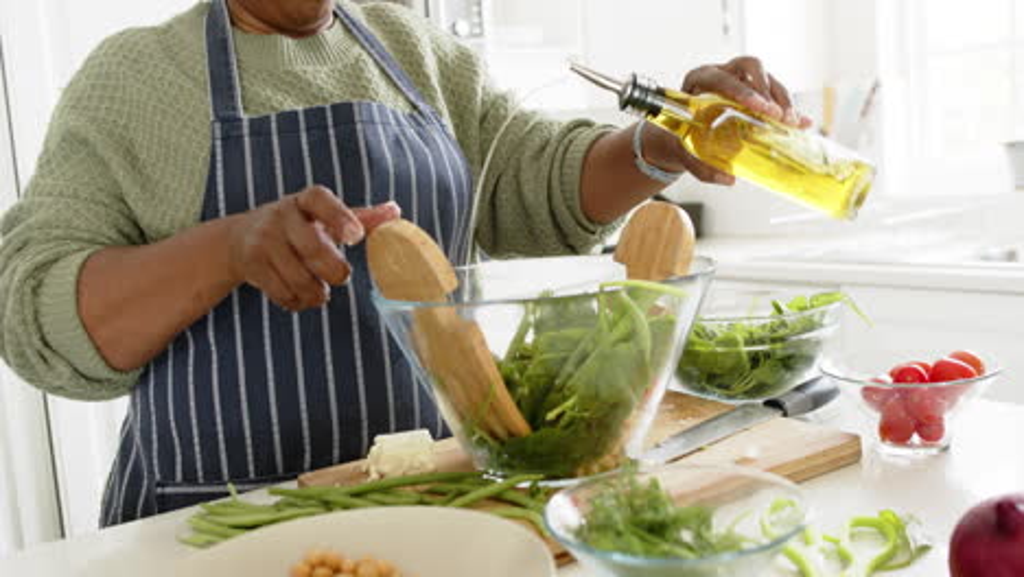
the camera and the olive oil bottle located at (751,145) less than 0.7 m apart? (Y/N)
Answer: N
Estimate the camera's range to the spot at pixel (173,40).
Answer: That's 1.45 m.
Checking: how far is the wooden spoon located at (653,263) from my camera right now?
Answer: Looks like 1.21 m.
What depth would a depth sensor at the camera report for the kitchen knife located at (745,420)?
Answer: Maybe 1.29 m.
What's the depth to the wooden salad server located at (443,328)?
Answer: Somewhere near 1.11 m.
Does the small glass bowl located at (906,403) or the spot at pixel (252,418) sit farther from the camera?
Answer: The spot at pixel (252,418) is deeper.
